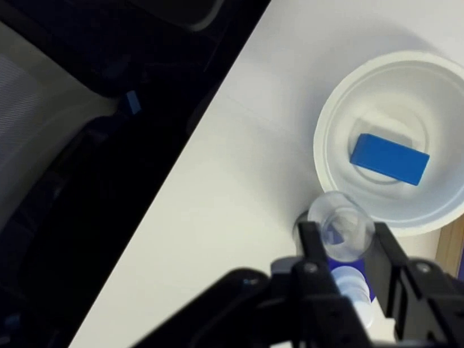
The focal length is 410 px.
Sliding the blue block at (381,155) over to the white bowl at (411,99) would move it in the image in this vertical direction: up.
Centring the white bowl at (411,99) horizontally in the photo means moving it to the left.
